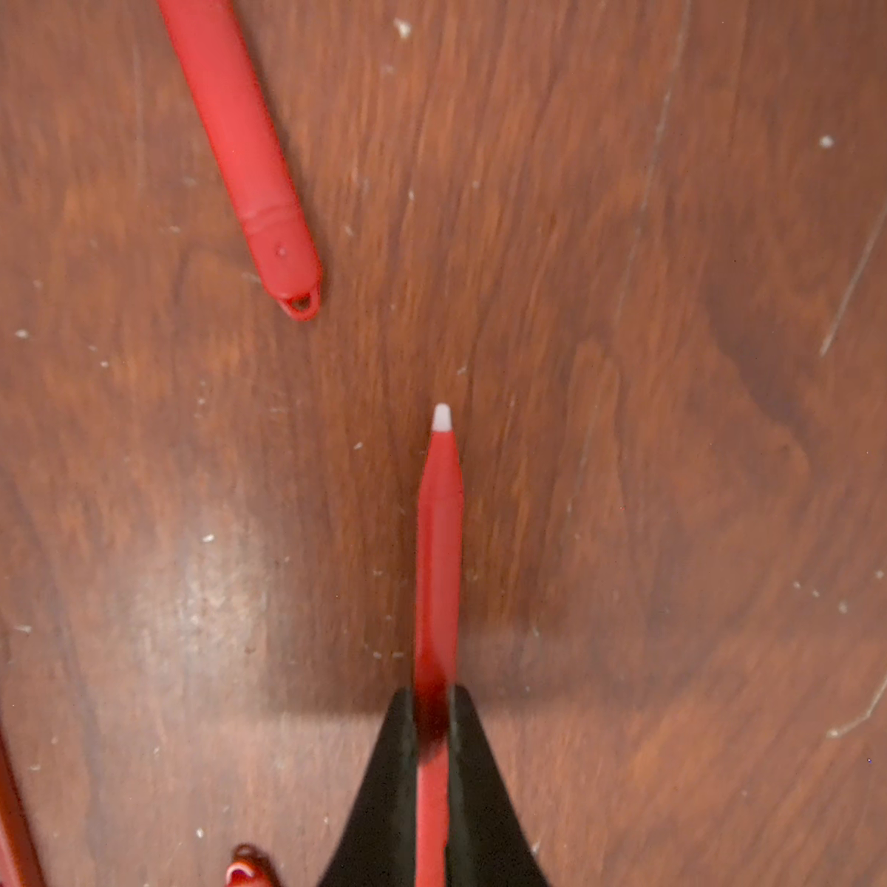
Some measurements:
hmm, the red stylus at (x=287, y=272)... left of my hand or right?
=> left
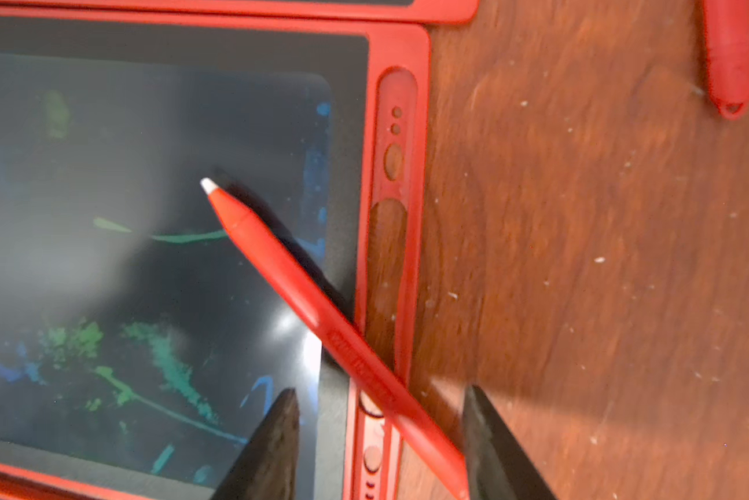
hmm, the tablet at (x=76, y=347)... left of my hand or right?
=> left
